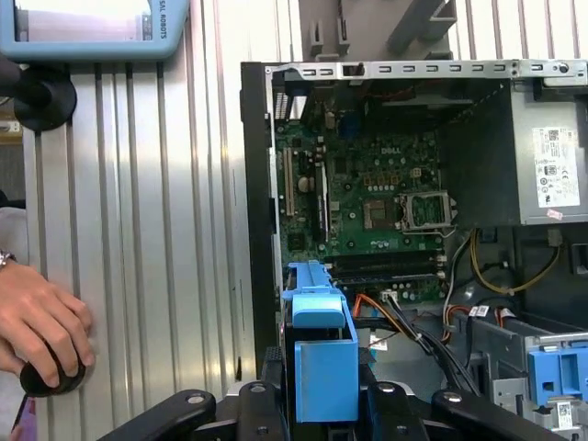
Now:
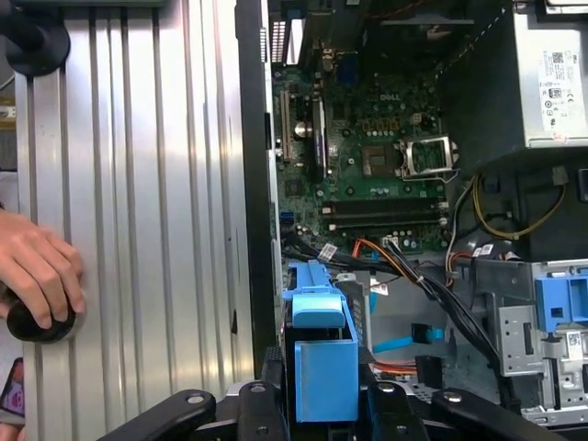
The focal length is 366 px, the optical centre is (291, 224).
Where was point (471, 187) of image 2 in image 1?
[469, 240]
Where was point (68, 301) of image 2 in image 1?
[78, 357]
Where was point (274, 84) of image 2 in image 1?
[277, 138]
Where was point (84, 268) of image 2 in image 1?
[92, 321]
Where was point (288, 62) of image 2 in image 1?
[291, 117]
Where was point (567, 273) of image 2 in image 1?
[558, 347]
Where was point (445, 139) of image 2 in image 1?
[444, 195]
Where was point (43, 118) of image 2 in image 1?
[51, 171]
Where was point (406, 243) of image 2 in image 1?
[405, 295]
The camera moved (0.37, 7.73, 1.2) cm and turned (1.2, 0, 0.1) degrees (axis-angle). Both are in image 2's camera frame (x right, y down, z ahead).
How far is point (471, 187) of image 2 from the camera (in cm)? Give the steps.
Same point in image 1: (469, 240)
Lens distortion: small
With the camera's turn undone = (469, 240) rotated by (-1.2, 0, -0.1) degrees = (469, 247)
Disparity in y = 247 - 187 = 60 px
Pixels from centre = 247 - 224 = 23 px
Depth = (focal length * move down - pixels from centre * move ahead) / disparity = (366 * 7.73 - 23 * 1.2) / 60 = (2829.18 - 27.6) / 60 = 2801.58 / 60 = 46.7 cm
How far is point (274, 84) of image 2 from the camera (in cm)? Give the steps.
Same point in image 1: (277, 138)
Lens distortion: small
With the camera's turn undone = (277, 138) rotated by (-1.2, 0, -0.1) degrees = (277, 146)
Disparity in y = 146 - 84 = 62 px
Pixels from centre = 146 - 224 = -78 px
Depth = (focal length * move down - pixels from centre * move ahead) / disparity = (366 * 7.73 - (-78) * 1.2) / 62 = (2829.18 - (-93.6)) / 62 = 2922.78 / 62 = 47.1 cm
